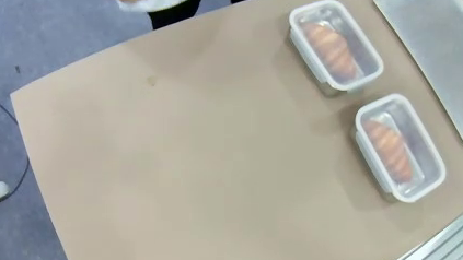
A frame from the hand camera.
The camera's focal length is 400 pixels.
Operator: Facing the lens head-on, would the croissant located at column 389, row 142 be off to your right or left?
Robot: left
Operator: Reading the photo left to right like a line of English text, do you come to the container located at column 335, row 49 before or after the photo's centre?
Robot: after
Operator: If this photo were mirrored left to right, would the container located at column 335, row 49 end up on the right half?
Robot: no
